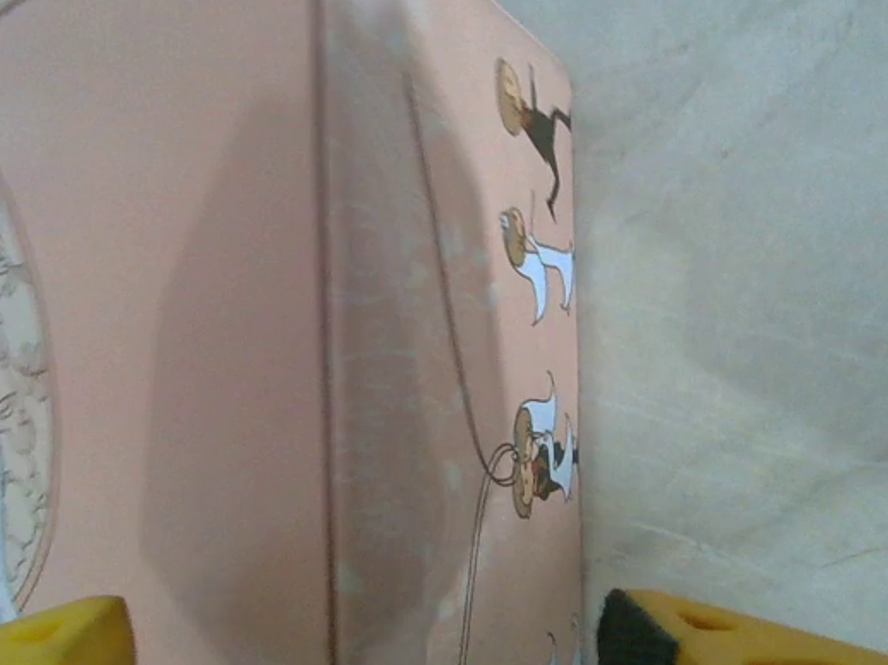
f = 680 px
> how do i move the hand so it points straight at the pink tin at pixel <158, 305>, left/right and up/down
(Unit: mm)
Left 32mm, up 37mm
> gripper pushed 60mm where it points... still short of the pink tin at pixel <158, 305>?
Nope
